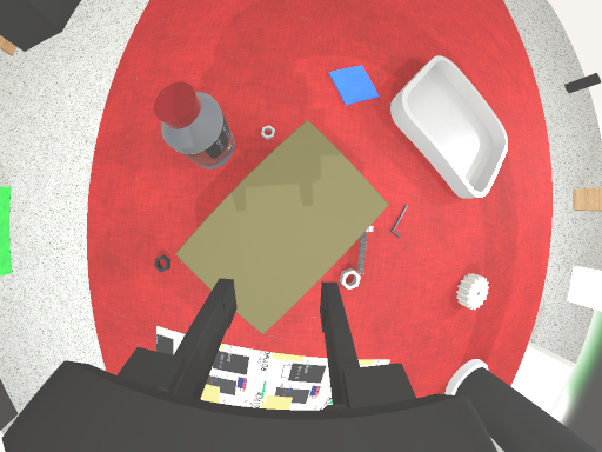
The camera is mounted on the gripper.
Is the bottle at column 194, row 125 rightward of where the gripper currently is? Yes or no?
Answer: no
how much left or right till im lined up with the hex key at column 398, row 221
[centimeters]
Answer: right: 12 cm
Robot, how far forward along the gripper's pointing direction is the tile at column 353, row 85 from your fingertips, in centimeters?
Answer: roughly 18 cm
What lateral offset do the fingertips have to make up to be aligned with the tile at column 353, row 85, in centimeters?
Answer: right: 7 cm
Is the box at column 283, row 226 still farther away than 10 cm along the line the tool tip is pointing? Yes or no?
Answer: no
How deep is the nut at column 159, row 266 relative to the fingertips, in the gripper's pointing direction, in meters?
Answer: roughly 0.11 m
